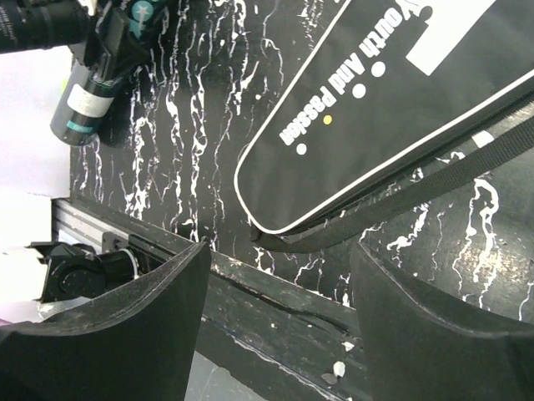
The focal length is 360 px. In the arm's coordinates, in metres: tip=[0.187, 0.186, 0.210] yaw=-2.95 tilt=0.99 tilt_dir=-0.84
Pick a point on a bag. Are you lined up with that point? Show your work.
Bag: at (424, 67)
Where the gripper would land, going straight down: (426, 216)
Gap right in the picture: about 0.001 m
Gap up in the picture: about 0.119 m
Picture right, in the arm's axes = (cos(yaw), sin(yaw)) = (cos(-2.95), sin(-2.95)) = (-0.982, -0.190)
Picture up, in the arm's axes = (-sin(yaw), cos(yaw)) = (0.190, -0.982)
Move = gap right * picture right + gap up * picture up = 0.001 * (-0.982, -0.190) + 0.119 * (0.190, -0.982) = (0.022, -0.117) m
Goal = tip + move = (0.187, 0.186) + (0.022, -0.117) = (0.209, 0.069) m
Distance to move = sqrt(0.022^2 + (-0.117)^2) = 0.119 m
Lined up (within 0.02 m)? 0.119 >= 0.02, so no
